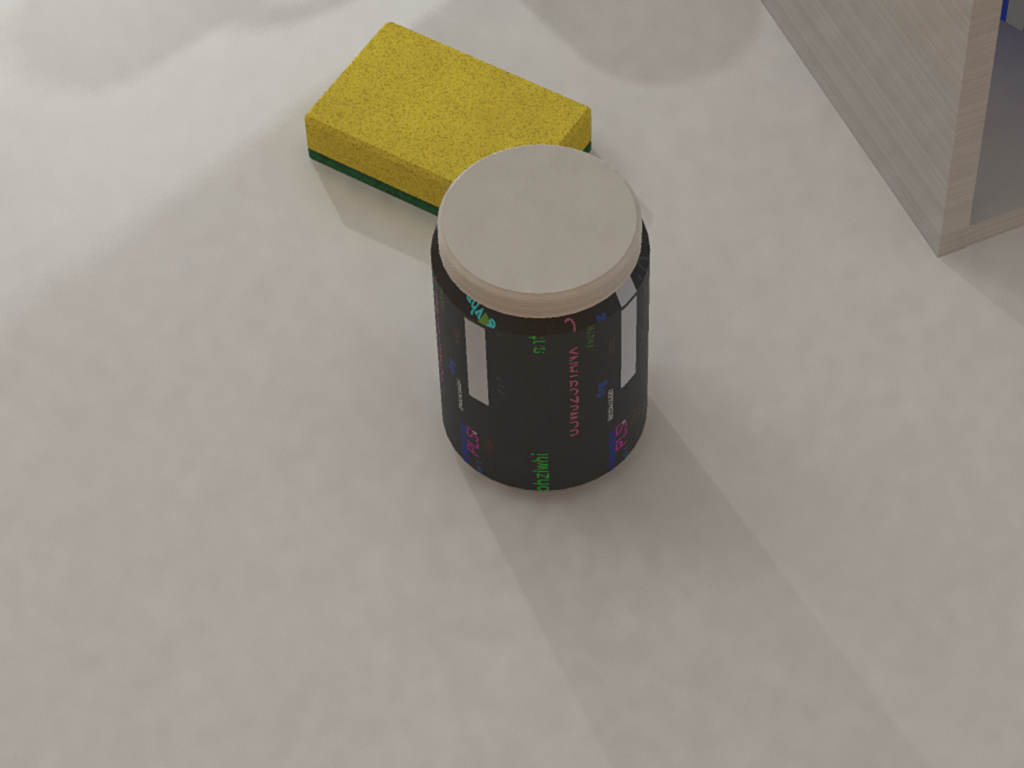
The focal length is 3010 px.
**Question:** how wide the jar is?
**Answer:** 0.09 metres

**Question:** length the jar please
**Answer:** 0.15 metres

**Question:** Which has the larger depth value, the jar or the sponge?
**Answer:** the sponge

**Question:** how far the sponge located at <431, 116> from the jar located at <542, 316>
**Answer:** 0.22 metres

